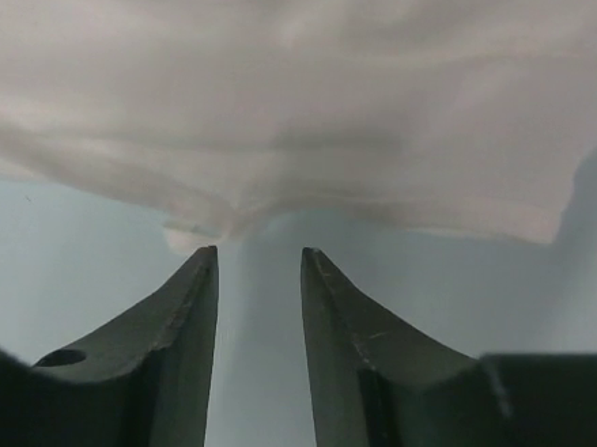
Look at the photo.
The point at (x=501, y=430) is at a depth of 4 centimetres.
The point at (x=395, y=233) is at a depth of 17 centimetres.
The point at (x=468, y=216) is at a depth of 16 centimetres.
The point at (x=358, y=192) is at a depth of 17 centimetres.
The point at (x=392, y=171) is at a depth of 16 centimetres.
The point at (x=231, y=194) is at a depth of 17 centimetres.
